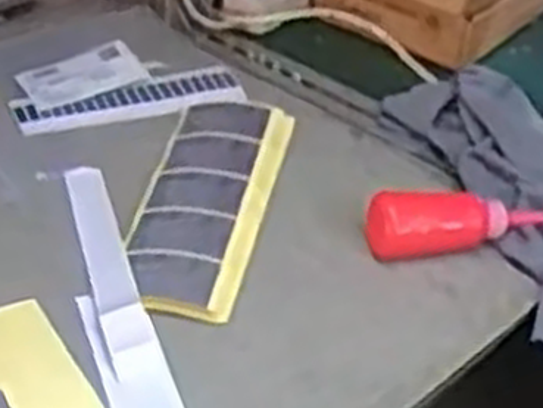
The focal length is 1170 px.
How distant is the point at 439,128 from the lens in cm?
99.2

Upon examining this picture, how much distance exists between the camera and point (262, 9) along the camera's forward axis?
3.668 ft

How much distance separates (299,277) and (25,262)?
19.6 centimetres

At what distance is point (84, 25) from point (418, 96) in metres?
0.31

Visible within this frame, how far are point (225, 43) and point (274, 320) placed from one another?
368 millimetres

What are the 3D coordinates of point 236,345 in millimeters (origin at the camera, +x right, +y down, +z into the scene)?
(-24, 96, 796)

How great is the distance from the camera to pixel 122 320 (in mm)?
779

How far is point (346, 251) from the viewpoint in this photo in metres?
0.88

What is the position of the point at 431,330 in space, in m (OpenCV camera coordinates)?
(0.109, 0.085, 0.790)

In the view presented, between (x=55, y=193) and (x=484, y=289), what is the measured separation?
33.0 cm

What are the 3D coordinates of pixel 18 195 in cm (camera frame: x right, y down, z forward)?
(-19.1, -0.6, 89.2)

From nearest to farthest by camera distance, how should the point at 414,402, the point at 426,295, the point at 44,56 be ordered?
1. the point at 414,402
2. the point at 426,295
3. the point at 44,56

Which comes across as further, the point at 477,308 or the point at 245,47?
the point at 245,47

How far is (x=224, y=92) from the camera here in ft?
3.34

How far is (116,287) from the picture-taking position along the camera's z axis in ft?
2.65

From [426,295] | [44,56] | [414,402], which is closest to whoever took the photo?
[414,402]

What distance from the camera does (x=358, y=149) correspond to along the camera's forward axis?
0.99 meters

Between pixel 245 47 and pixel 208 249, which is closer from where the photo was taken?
pixel 208 249

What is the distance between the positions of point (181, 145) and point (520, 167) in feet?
0.88

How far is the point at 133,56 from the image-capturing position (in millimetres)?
1049

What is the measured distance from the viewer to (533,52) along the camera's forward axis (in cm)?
114.3

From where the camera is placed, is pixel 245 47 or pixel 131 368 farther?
pixel 245 47

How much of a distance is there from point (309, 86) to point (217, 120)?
123mm
